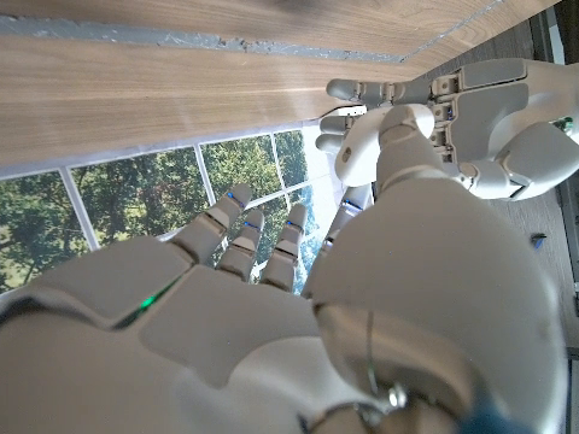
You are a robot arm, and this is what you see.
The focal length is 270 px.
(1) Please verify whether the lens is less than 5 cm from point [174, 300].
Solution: no
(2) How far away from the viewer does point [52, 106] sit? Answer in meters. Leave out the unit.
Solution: 0.25
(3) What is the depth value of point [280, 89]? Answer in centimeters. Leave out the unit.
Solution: 42
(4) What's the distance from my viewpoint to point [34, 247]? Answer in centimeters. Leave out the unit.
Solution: 35
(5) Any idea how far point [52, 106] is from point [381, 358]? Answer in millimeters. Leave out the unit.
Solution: 334
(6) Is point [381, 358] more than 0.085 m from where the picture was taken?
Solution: no
